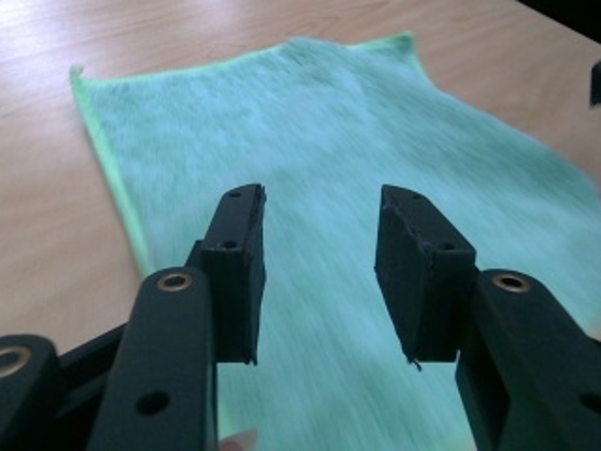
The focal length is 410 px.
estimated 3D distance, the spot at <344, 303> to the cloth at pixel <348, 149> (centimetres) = 10
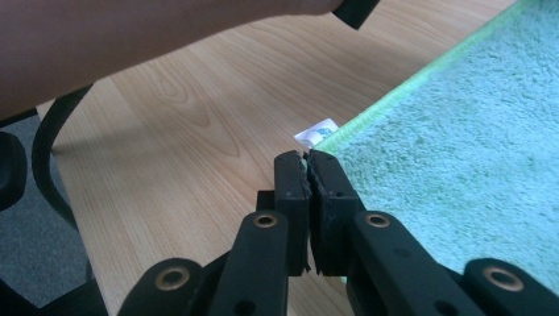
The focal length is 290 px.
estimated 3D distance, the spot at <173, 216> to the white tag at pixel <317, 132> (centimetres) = 11
